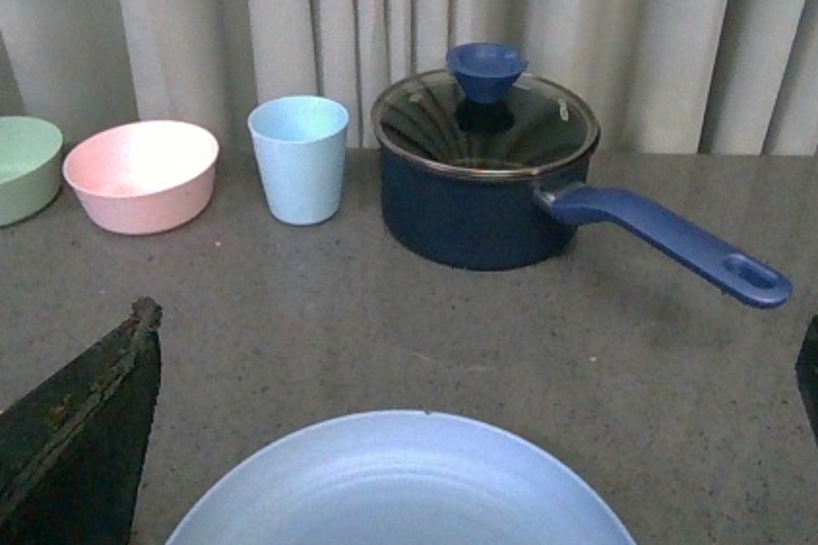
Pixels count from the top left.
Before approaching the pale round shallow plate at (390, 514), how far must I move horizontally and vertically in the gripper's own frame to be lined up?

left 18 mm, then down 270 mm

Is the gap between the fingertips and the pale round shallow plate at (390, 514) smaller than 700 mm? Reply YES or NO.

YES

